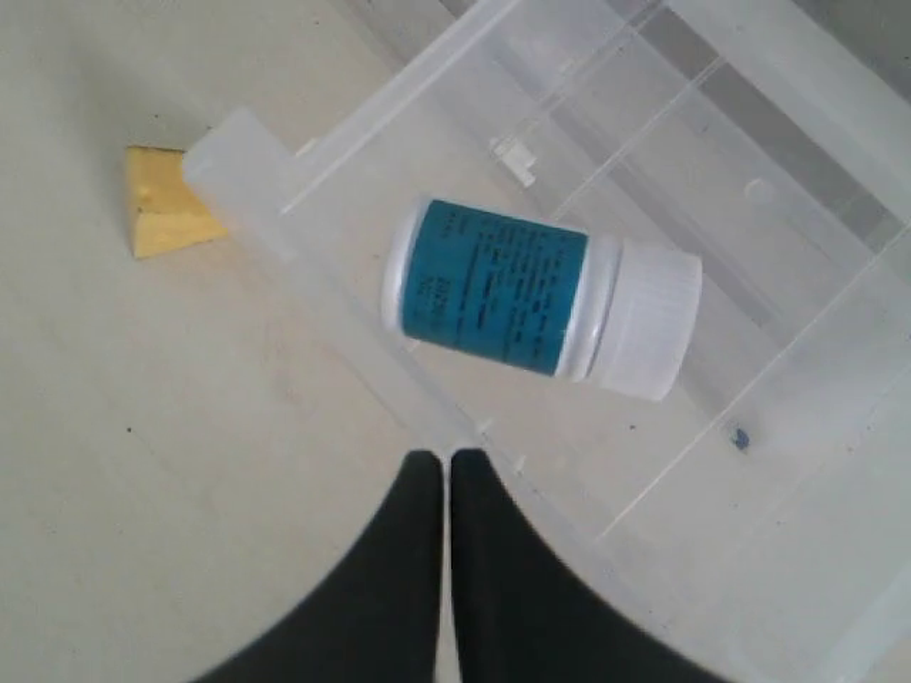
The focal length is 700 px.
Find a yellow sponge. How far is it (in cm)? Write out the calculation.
Position in the image: (164, 199)
Endpoints: (154, 148), (182, 248)
Size in pixels = √((182 − 154)² + (248 − 148)²) = 104 px
Physical size ≈ 5.0 cm
Distance = focal length × physical size / size in pixels = 700 × 5.0 / 104 = 33.7 cm
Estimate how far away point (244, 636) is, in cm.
29.8
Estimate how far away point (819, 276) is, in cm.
26.7
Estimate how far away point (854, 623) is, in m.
0.311
